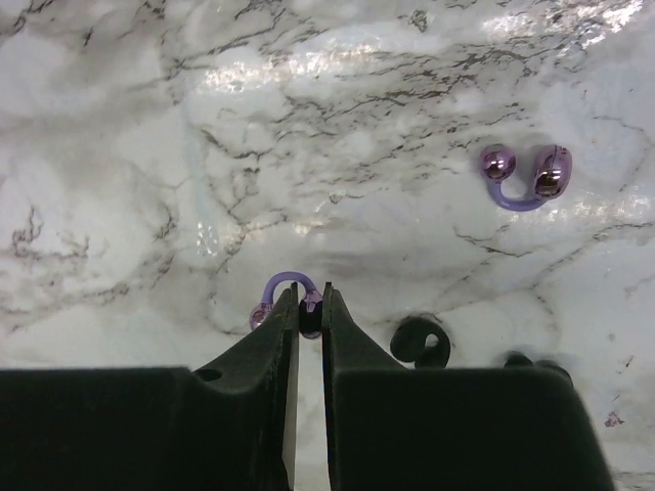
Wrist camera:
> Left or right: which way must the jaws travel to line up with the purple earbud at x=549, y=184?
right
> Please tell me the depth of the purple earbud at x=549, y=184 as seen from the camera. I need it in cm.
approximately 13.1 cm
